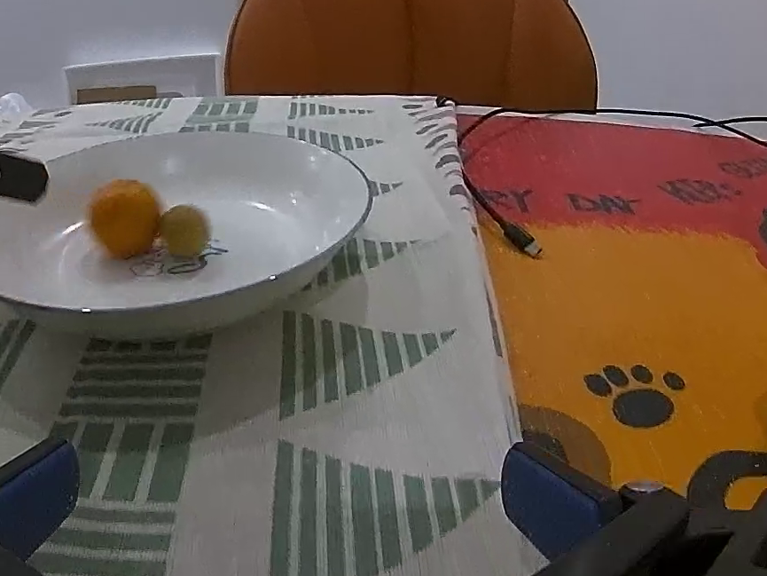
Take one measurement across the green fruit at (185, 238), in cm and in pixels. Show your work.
Actual span ≈ 3.0 cm
Endpoints: (185, 204), (185, 264)
Span in the image = 264 − 204 = 60 px
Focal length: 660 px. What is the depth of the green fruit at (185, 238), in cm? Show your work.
Depth = focal length × actual span / span in the image = 660 × 3.0 / 60 = 33.0 cm
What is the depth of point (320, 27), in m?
0.787
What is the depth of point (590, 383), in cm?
24.8
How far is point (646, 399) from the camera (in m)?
0.236
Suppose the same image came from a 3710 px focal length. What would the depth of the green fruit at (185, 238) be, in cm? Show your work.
Depth = focal length × actual span / span in the image = 3710 × 3.0 / 60 = 185.5 cm
